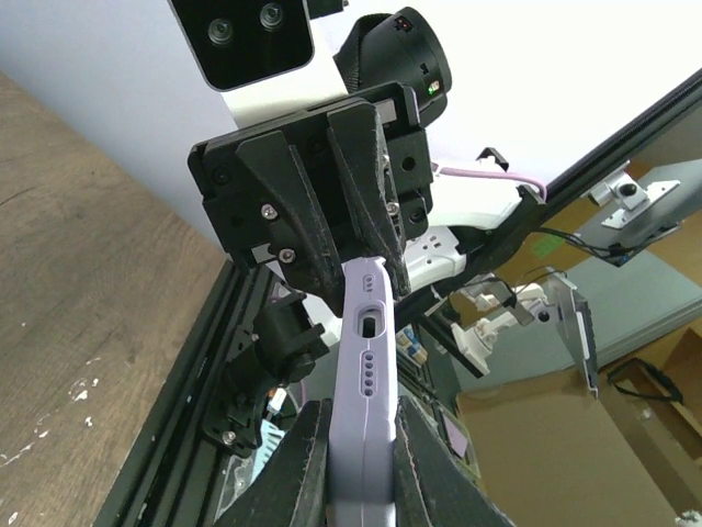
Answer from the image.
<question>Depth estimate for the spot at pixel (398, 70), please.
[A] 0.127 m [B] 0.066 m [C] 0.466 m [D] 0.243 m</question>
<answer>[D] 0.243 m</answer>
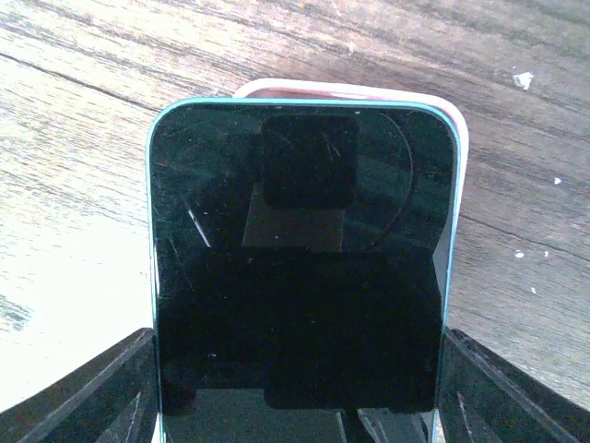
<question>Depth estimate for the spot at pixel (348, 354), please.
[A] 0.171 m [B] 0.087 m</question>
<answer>[B] 0.087 m</answer>
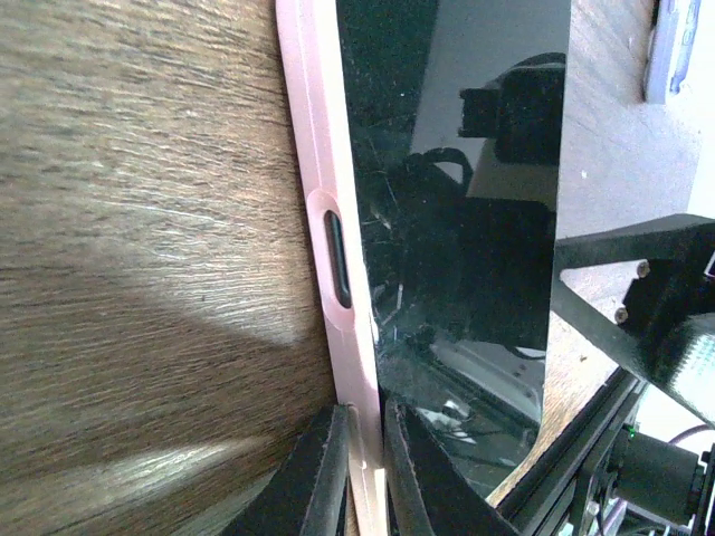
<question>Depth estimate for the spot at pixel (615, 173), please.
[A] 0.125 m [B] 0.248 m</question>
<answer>[B] 0.248 m</answer>
